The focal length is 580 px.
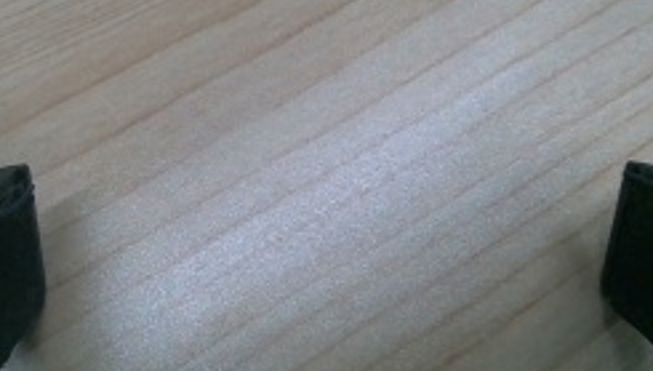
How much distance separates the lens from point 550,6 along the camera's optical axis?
0.394 feet

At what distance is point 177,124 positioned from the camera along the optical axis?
106mm

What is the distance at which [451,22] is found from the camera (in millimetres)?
117

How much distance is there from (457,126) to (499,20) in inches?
1.01

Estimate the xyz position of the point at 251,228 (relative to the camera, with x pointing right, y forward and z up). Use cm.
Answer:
(-1.3, 10.1, -0.7)

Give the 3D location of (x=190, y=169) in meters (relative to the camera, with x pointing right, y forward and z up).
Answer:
(-0.025, 0.103, 0.003)

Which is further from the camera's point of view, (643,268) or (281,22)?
(281,22)

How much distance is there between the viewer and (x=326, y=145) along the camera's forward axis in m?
0.107

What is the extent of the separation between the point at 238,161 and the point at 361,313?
3.4 cm

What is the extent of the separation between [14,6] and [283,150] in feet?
0.207

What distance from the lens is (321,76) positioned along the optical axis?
111mm

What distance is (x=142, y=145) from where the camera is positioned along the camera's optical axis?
104 millimetres

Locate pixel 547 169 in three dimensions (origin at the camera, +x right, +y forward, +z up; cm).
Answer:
(4.0, 10.9, 0.3)

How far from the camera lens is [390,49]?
0.114 metres

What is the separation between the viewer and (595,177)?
11.0 cm

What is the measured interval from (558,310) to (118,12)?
3.85 inches

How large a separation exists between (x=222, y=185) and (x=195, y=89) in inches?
0.79

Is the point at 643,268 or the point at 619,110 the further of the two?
the point at 619,110

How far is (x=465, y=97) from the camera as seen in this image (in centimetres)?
11.2

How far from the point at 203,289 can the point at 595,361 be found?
0.213 feet
